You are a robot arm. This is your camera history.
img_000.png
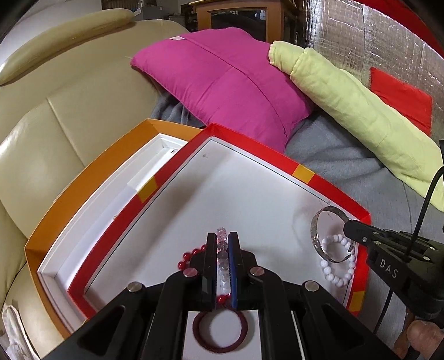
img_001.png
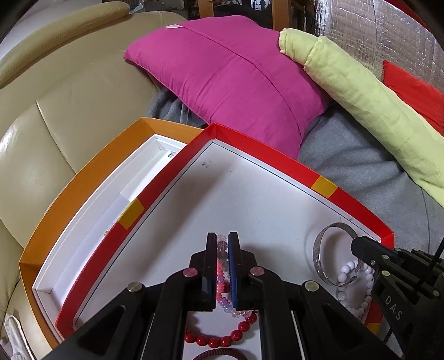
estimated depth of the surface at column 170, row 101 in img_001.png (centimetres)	35
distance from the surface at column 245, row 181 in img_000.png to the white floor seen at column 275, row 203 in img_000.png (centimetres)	5
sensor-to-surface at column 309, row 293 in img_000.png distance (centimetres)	6
